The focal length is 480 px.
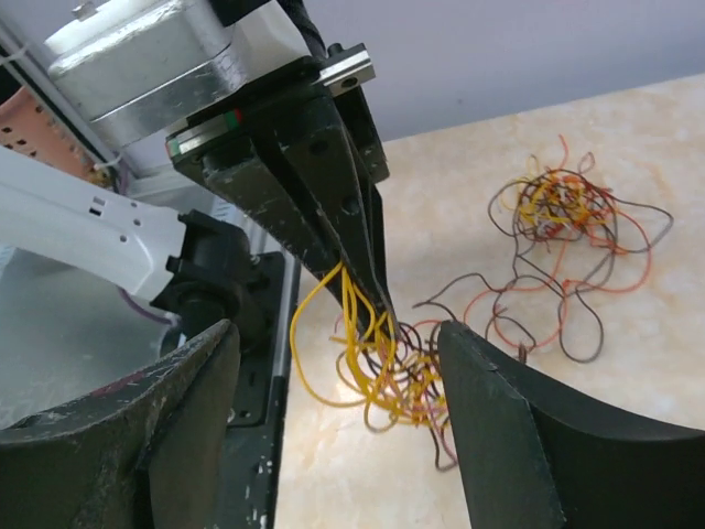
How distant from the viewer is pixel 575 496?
62mm

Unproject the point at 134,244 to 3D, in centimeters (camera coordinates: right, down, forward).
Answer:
(-16.2, -1.5, 35.5)

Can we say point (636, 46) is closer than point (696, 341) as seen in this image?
No

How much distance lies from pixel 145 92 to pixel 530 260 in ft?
1.345

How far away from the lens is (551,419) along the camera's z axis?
0.073 m

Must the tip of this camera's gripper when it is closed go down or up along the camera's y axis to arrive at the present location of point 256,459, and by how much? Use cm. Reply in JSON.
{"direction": "down", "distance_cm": 15.3}

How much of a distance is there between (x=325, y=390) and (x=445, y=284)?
0.154 metres

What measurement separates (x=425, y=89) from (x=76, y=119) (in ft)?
1.544

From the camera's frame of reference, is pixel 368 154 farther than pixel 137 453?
Yes

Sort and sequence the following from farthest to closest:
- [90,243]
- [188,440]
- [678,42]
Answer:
[678,42] > [90,243] > [188,440]

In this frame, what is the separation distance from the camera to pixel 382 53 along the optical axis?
22.80 inches

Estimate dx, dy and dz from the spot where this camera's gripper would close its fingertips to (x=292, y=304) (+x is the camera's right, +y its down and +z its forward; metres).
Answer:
(-0.061, 0.022, 0.363)

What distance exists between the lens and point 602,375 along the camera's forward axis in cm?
37.8

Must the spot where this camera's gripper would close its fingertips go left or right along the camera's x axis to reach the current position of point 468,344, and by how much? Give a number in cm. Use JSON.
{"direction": "right", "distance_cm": 3.3}

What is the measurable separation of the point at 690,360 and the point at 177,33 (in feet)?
1.370

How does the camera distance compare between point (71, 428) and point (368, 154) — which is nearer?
point (71, 428)

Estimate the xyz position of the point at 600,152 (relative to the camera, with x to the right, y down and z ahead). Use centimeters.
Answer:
(26.5, -11.9, 50.5)

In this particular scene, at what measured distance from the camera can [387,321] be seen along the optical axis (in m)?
0.224

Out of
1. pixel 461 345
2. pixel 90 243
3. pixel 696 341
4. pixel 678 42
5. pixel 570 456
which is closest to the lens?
pixel 570 456

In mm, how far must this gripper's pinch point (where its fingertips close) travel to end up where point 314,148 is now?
64

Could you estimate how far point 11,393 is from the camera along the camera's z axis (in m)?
0.553

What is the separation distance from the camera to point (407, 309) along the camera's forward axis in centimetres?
46.8

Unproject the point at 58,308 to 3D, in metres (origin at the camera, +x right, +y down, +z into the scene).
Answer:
(-0.381, 0.057, 0.614)

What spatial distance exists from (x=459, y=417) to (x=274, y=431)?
0.344 m

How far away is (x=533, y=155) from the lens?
1.742ft

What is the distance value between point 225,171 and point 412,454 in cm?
30.7

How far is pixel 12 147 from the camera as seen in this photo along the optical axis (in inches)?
25.74
